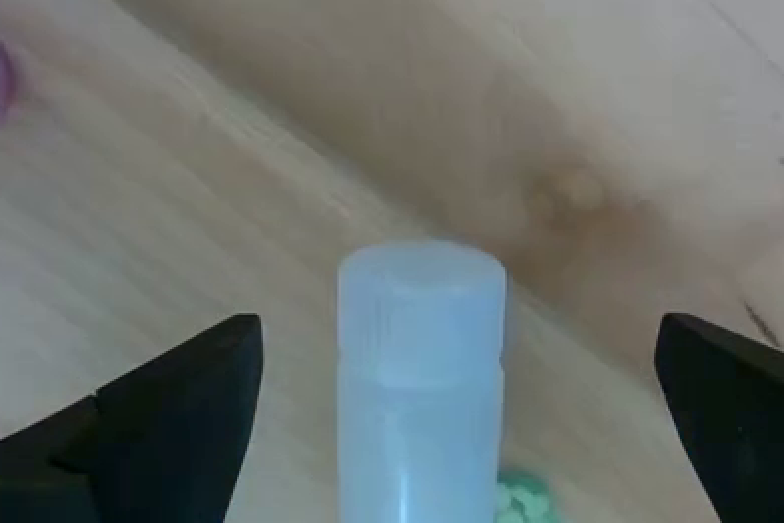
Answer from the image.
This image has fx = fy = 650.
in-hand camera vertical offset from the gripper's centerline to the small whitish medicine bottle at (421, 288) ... Up: 0.6 cm.
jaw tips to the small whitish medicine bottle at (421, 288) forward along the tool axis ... 1.1 cm.
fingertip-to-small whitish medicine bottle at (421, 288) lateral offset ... Left: 0.5 cm.
